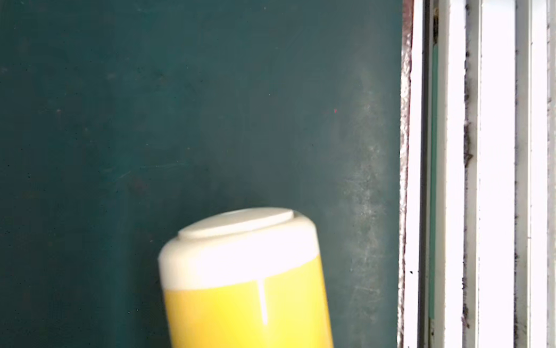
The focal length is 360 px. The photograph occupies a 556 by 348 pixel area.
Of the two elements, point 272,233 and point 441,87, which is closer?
point 272,233

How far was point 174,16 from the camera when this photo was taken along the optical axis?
0.179m

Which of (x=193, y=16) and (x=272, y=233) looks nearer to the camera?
(x=272, y=233)

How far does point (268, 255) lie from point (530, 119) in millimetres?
173

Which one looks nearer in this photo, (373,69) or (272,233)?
(272,233)

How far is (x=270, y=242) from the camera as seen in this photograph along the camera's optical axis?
94mm

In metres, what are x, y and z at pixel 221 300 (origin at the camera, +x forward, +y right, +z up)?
(0.091, -0.014, -0.030)

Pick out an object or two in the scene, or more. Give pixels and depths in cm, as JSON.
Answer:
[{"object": "yellow sharpener", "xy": [252, 346], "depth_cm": 9.2}]

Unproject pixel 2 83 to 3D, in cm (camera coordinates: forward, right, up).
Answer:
(17.5, -12.1, 3.7)

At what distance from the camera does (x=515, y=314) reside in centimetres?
17.8

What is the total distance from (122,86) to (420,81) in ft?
0.483

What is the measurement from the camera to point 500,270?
0.176m

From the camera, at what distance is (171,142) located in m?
0.176

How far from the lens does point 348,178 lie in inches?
6.96

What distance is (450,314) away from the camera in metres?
0.175

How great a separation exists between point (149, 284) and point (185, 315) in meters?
0.084

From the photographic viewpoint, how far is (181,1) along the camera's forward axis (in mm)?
180

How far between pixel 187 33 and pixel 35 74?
0.228ft
